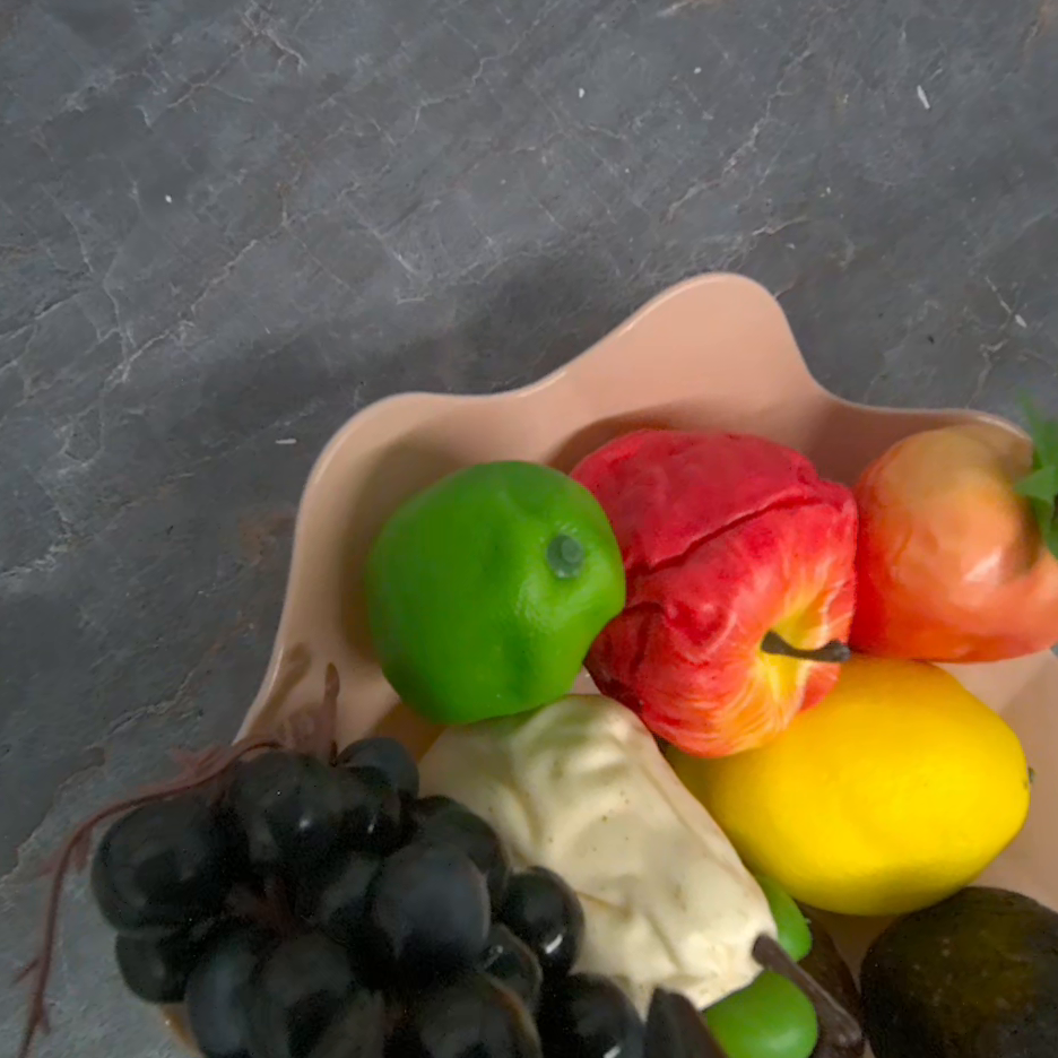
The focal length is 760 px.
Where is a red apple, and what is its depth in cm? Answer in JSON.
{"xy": [719, 650], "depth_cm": 15.5}
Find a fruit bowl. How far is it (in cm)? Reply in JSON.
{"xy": [696, 363], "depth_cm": 18.1}
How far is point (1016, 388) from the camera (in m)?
0.295
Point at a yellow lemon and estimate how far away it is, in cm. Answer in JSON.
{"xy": [877, 805], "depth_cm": 17.5}
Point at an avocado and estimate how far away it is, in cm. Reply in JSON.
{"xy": [1013, 1041], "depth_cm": 16.3}
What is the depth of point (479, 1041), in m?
0.092
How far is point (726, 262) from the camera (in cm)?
26.4
